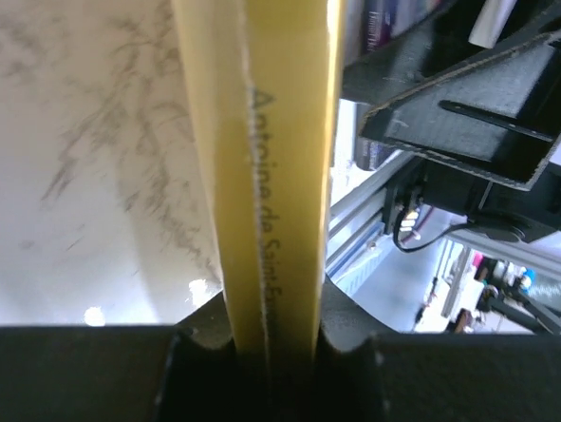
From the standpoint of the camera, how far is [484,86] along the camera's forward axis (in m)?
0.151

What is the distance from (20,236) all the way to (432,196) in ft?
1.336

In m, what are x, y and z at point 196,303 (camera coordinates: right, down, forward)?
(-0.045, 0.049, 0.199)

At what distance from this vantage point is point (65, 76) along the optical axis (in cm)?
11.1

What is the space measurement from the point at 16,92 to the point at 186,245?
95mm

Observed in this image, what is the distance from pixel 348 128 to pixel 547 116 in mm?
134

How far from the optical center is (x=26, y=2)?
0.320 ft

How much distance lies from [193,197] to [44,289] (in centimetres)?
6.8

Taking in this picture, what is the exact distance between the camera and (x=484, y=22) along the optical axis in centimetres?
21.4

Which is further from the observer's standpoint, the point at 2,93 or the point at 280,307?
the point at 2,93

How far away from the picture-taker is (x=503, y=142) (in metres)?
0.163

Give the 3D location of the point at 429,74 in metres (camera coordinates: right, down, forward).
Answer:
(0.093, -0.085, 0.228)

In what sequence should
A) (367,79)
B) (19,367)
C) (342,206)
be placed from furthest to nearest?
(342,206) → (367,79) → (19,367)

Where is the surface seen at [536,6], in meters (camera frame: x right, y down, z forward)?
(0.132, -0.105, 0.187)

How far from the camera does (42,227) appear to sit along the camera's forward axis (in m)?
0.121

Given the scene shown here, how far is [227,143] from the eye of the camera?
48 millimetres

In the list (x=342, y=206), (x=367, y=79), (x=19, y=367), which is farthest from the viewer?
(x=342, y=206)

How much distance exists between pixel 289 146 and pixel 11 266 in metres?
0.113

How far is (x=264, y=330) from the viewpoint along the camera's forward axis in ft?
0.228

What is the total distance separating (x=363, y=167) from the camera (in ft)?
0.946

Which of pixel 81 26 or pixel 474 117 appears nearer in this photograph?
pixel 81 26

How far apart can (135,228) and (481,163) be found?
0.153 metres

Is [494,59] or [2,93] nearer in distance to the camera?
[2,93]
